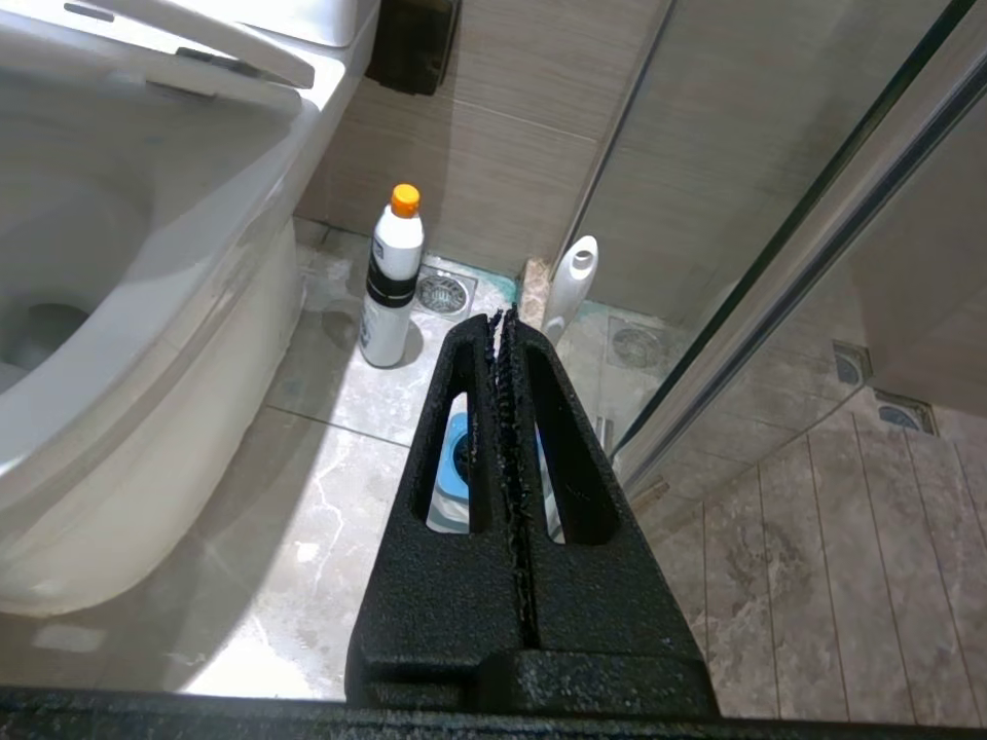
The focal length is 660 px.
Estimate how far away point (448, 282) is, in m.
1.06
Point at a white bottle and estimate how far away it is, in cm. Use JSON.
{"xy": [400, 234], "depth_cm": 76.1}
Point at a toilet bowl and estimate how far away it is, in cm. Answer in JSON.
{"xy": [35, 286], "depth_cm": 62.2}
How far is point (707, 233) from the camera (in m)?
0.92
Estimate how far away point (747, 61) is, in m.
0.73
